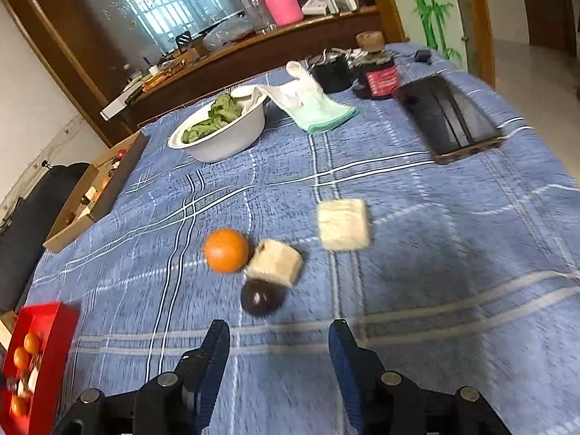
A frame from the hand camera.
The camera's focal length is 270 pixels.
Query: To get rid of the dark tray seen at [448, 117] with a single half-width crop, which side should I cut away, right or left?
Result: right
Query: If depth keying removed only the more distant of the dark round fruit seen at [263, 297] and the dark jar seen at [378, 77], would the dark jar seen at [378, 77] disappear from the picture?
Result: yes
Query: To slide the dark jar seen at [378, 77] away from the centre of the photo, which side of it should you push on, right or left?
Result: left
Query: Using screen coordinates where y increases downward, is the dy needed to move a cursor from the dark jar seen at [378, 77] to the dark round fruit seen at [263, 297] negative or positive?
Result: positive
